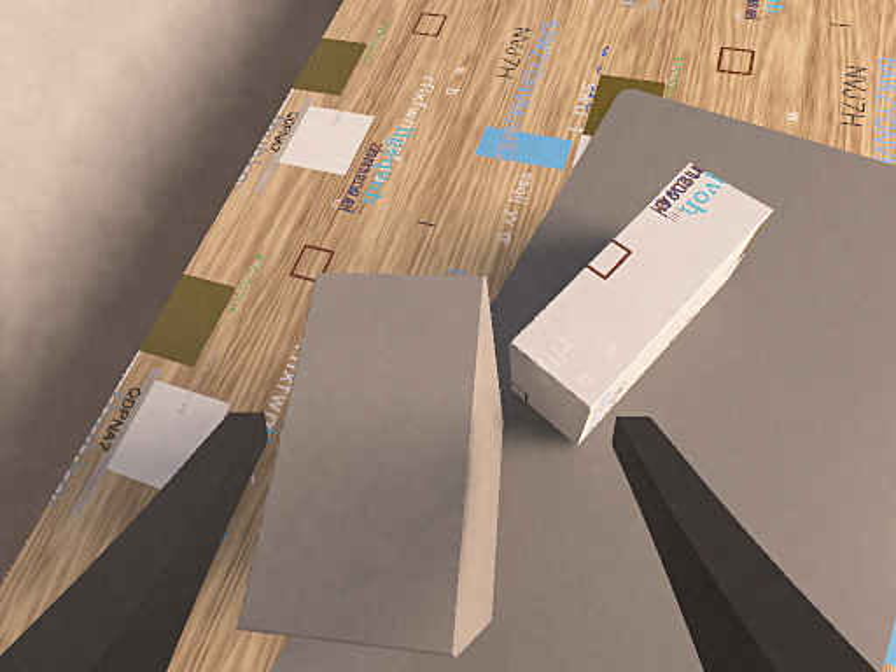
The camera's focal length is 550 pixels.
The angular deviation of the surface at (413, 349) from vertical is 90°.
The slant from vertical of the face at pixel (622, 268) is 90°.
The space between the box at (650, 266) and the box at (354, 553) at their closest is 0.7 inches.
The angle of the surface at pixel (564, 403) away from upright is 0°.
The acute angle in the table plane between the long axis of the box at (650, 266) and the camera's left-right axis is 45°.
